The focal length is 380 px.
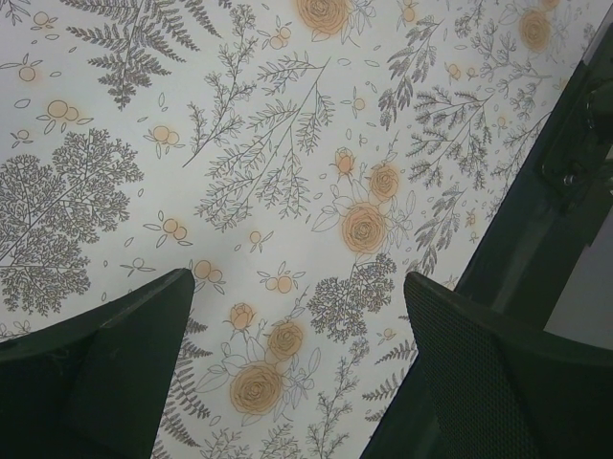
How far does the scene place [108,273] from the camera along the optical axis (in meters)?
0.239

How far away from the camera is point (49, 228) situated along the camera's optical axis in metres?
0.226

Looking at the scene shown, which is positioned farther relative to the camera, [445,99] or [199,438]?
[445,99]

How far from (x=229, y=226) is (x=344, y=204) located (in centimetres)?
9.1

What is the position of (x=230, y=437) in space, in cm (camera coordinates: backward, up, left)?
(-27.2, -15.0, 5.0)

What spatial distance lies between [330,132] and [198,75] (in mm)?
103

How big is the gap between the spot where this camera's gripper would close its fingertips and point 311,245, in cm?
13.7

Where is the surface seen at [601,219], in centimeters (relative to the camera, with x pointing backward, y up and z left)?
(-39.9, 1.5, -32.5)

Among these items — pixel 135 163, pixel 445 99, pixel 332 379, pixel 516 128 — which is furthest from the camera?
pixel 516 128

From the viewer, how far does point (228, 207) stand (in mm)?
262

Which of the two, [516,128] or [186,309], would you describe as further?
[516,128]

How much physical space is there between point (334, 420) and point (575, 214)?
320 mm

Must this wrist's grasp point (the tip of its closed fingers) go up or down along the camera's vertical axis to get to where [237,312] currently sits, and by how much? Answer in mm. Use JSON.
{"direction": "down", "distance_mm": 39}

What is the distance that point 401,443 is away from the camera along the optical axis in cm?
32.5

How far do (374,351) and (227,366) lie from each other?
12.2 centimetres

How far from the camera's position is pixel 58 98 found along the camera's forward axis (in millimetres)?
224

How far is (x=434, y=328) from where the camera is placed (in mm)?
116

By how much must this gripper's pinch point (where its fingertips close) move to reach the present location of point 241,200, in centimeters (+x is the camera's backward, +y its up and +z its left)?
(-11.6, 4.1, 3.9)

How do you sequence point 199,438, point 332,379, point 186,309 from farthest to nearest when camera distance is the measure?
1. point 332,379
2. point 199,438
3. point 186,309

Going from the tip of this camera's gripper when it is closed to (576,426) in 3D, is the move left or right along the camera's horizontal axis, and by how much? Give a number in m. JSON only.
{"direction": "right", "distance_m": 0.045}

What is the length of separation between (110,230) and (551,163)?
1.278ft

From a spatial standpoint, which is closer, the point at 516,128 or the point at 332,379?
the point at 332,379

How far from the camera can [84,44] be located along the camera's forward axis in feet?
0.745

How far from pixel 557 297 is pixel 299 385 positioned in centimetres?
28.8

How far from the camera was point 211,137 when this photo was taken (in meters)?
0.256

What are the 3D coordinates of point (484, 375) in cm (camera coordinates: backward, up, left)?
(-8.5, -3.2, -4.2)

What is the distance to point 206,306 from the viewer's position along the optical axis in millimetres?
261
